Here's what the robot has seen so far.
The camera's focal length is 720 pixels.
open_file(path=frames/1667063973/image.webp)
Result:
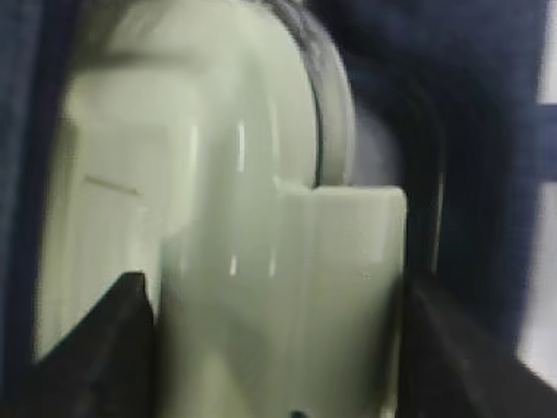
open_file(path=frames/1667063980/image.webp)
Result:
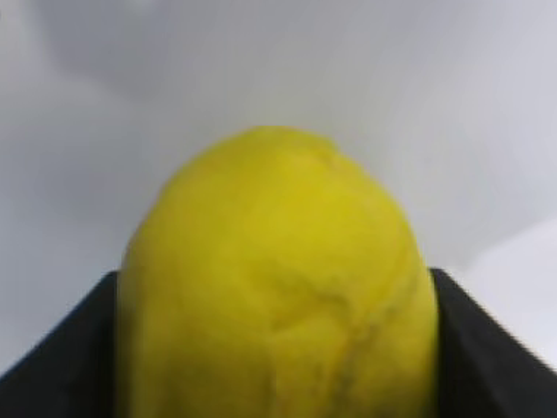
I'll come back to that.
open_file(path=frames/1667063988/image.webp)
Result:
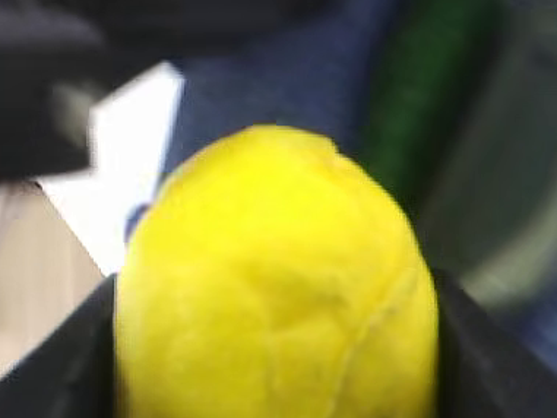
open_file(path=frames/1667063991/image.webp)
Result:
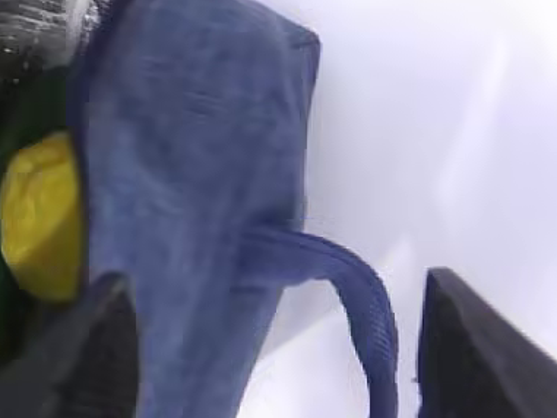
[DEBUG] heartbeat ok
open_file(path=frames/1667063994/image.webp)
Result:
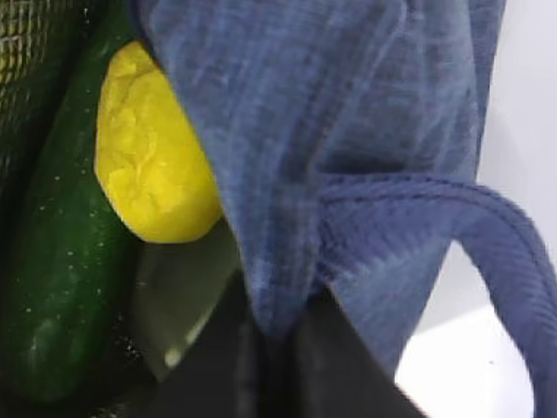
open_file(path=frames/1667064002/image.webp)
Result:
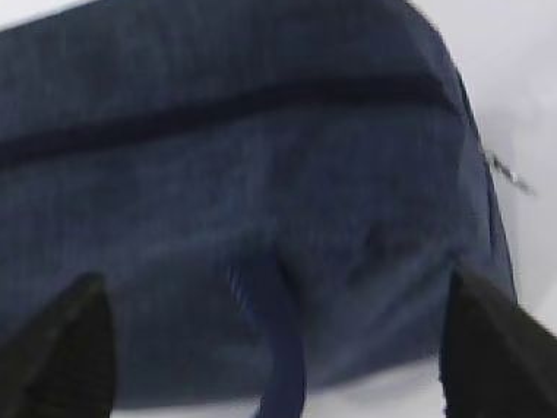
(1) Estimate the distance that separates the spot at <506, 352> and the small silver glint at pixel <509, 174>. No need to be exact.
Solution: distance from the spot at <506, 352> to the small silver glint at pixel <509, 174> is roughly 12 inches
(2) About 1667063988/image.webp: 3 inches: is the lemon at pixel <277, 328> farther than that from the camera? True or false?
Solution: true
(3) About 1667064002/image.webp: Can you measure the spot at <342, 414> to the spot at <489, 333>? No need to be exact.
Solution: The distance separating the spot at <342, 414> and the spot at <489, 333> is roughly 11 inches.
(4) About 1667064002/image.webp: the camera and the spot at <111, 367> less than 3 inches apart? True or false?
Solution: false
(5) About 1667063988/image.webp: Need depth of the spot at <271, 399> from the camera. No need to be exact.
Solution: The spot at <271, 399> is at a depth of 4 inches.
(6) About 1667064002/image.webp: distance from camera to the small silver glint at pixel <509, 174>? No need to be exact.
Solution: The distance from the camera to the small silver glint at pixel <509, 174> is 15 inches.
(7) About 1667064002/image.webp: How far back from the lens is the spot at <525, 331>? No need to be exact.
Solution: The spot at <525, 331> lies at roughly 4 inches from the camera.
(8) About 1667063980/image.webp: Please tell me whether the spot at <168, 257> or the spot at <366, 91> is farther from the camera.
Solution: When the spot at <168, 257> and the spot at <366, 91> are compared by camera distance, the farther is the spot at <366, 91>.
